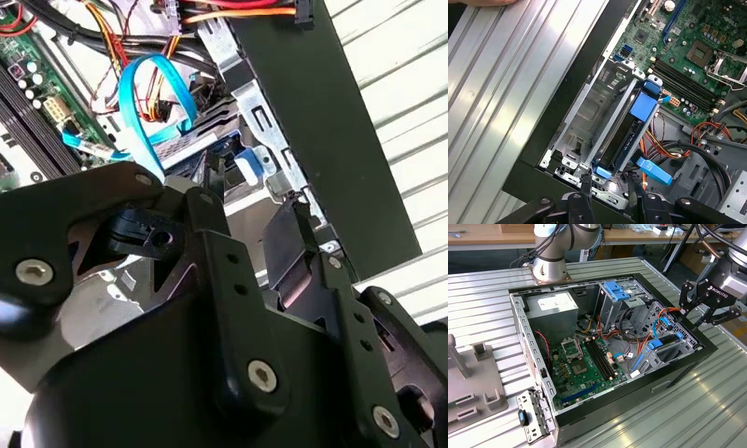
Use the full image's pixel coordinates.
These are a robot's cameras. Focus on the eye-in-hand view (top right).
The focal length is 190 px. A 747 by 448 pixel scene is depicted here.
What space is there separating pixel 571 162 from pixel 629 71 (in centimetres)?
11.8

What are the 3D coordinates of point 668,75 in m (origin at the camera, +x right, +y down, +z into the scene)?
(0.132, -0.074, 0.343)

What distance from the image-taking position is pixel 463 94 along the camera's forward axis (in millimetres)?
343

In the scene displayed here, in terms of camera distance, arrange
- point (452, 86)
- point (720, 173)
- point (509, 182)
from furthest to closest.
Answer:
point (452, 86) → point (720, 173) → point (509, 182)

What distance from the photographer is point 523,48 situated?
348 millimetres

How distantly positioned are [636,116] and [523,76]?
0.247 m

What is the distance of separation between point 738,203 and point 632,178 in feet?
0.502

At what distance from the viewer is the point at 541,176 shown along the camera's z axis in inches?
7.14

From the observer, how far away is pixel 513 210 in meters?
0.357

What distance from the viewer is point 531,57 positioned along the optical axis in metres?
0.350

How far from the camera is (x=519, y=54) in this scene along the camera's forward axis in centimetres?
34.8

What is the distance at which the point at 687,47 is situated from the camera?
350 mm

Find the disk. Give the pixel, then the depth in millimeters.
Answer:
(622, 135), 206 millimeters

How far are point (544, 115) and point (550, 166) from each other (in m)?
0.052

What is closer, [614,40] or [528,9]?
[614,40]

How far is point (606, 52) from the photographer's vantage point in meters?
0.188

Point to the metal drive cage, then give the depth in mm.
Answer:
(593, 107), 357 mm

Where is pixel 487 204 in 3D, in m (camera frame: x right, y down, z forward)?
(-0.213, 0.174, 0.353)

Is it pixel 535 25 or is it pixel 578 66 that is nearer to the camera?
pixel 578 66
